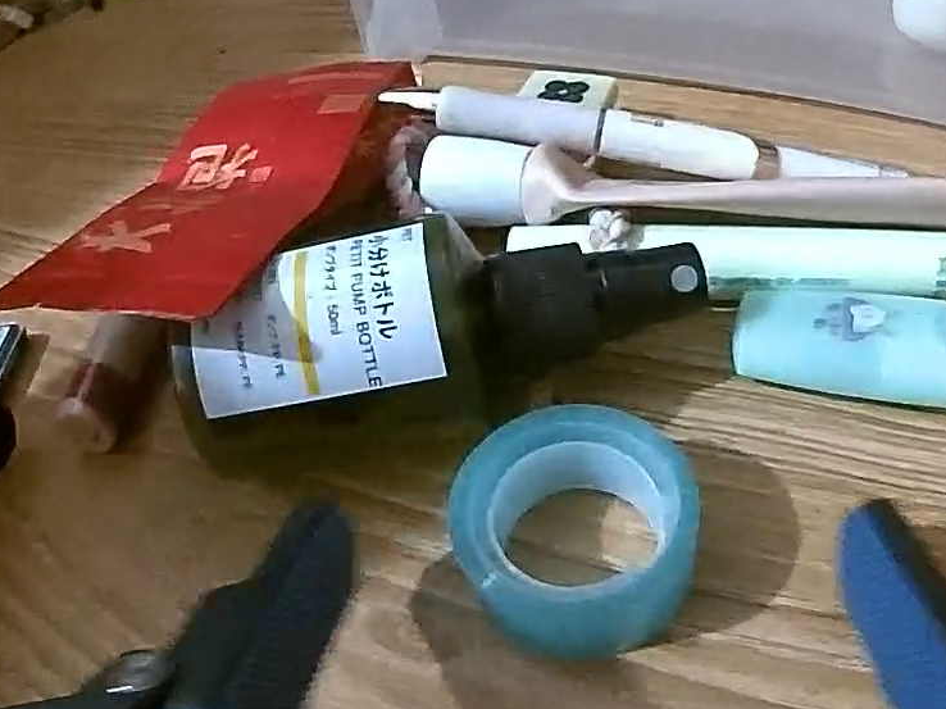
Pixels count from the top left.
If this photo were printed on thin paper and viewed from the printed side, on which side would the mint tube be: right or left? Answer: right
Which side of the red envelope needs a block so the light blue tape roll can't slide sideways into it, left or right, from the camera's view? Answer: right
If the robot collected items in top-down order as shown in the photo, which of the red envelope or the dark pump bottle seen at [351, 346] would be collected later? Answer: the dark pump bottle
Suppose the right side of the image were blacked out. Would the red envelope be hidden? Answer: no
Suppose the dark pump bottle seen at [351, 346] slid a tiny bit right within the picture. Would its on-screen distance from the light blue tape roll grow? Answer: no
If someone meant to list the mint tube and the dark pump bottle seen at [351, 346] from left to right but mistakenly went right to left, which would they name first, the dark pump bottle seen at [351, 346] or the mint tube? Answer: the mint tube
